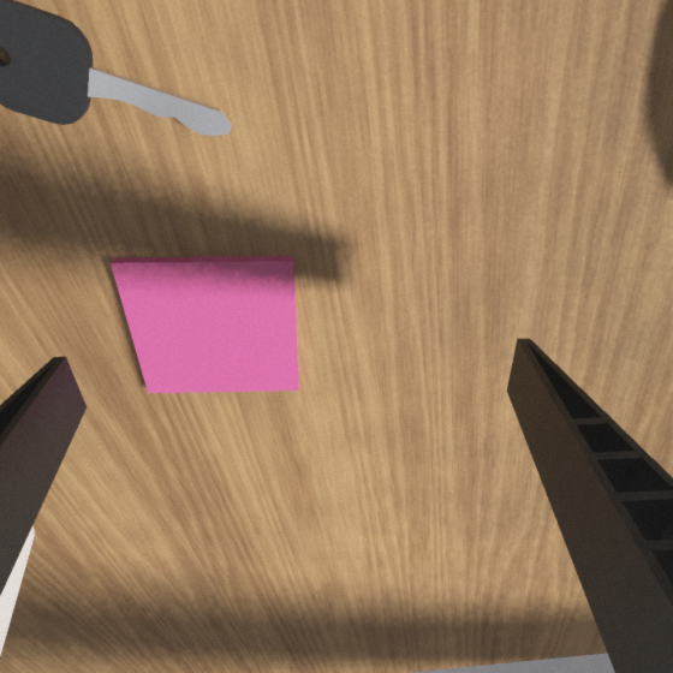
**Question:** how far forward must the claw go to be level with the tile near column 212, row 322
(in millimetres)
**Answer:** 35 mm

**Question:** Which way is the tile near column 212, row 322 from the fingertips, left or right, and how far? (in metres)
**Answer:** left: 0.026 m

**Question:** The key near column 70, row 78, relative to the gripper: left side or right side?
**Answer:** left

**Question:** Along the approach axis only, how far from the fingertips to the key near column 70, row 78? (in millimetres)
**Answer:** 31 mm

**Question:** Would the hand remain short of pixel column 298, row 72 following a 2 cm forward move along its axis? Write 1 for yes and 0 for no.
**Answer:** 1

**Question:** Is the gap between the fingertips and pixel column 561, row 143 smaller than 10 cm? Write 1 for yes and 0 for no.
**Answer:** 1

